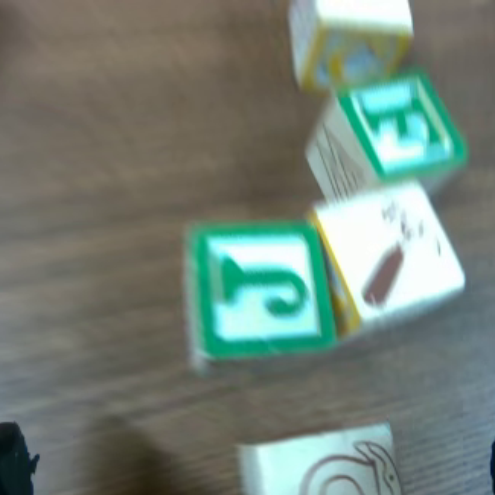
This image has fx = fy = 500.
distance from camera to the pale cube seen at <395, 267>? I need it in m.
0.117 meters from the camera.
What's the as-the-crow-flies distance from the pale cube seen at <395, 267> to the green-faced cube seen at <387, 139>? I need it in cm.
Roughly 3.6 centimeters in a straight line.
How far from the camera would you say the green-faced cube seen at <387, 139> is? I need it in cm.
12.9 centimeters, roughly.
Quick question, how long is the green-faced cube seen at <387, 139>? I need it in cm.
I'd guess 4.4 centimeters.
